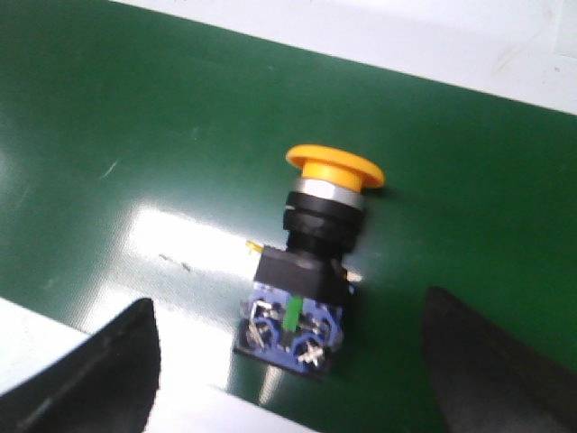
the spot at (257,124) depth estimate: 20.1 cm
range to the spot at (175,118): 20.7 cm
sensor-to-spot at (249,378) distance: 17.8 cm
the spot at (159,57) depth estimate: 21.5 cm
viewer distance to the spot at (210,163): 20.0 cm
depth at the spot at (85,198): 20.4 cm
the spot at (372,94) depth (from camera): 19.7 cm
